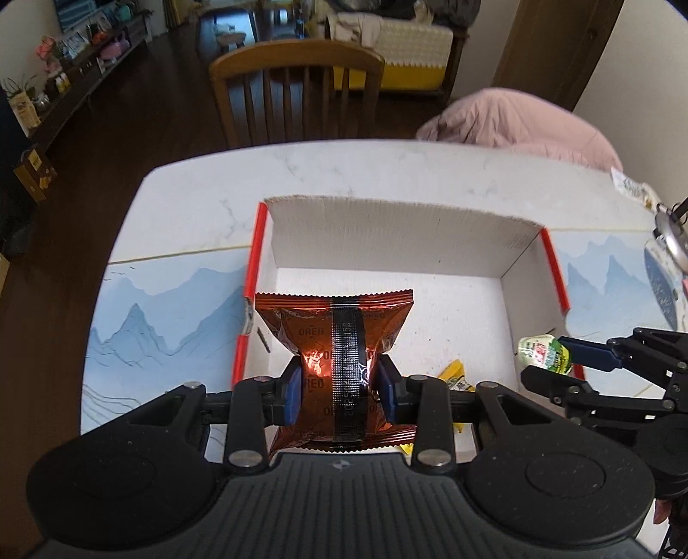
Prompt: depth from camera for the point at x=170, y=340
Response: 31 centimeters

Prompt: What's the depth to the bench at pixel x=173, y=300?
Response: 33 centimeters

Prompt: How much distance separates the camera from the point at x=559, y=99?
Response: 181 centimeters

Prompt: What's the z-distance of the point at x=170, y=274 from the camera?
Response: 35 centimeters

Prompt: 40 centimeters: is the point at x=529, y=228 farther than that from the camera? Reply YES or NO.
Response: NO

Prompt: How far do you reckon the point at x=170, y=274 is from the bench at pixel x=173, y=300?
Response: 4 centimeters

